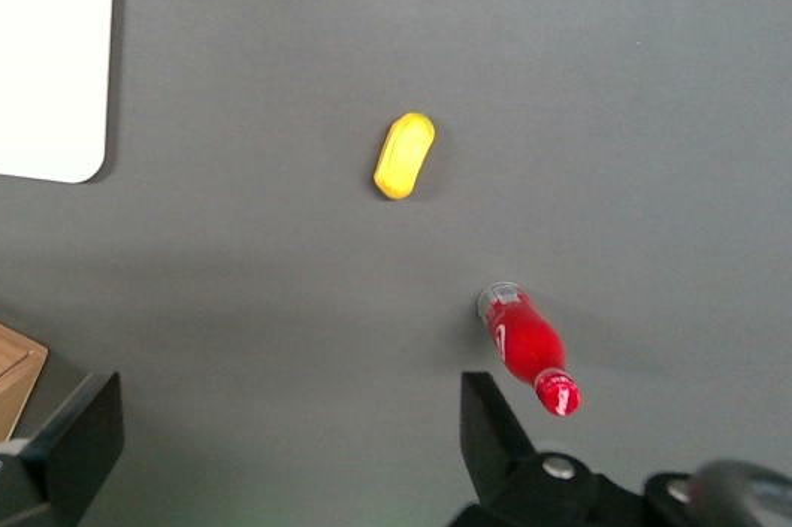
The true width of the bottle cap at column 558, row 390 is 1 inch.
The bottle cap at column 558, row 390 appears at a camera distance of 16 inches.
